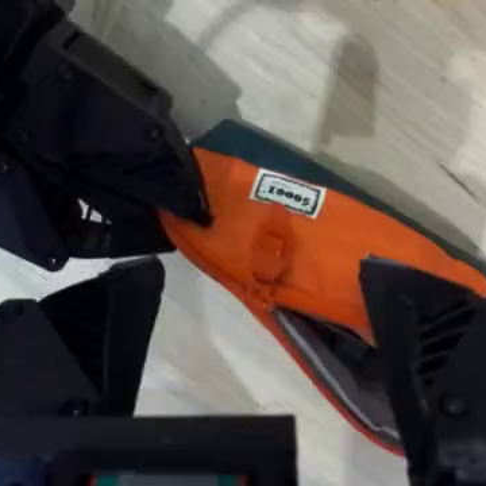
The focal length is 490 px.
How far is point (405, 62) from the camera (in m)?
0.26
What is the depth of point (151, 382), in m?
0.37
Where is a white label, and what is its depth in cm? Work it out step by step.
Position in the image: (281, 189)
Endpoints: (253, 182), (322, 203)
Apparent span = √((322 - 253)² + (203 - 182)²) = 72 px
Actual span ≈ 3.6 cm
Distance = focal length · actual span / apparent span = 490 · 3.6 / 72 = 24.5 cm
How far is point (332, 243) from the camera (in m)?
0.24
